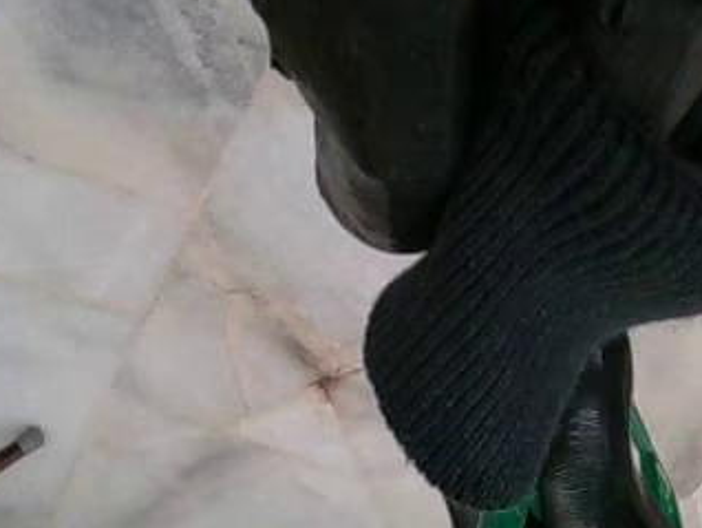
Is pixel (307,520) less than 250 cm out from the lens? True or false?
True.

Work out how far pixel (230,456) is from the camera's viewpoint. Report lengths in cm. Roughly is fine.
108 cm, roughly.

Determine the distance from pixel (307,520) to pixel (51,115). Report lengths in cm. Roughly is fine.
Approximately 60 cm.

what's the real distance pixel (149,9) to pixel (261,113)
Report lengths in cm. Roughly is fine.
About 14 cm, straight-line.

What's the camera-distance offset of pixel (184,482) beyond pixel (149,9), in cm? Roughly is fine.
28 cm.

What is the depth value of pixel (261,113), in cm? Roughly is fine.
I'd estimate 87 cm.

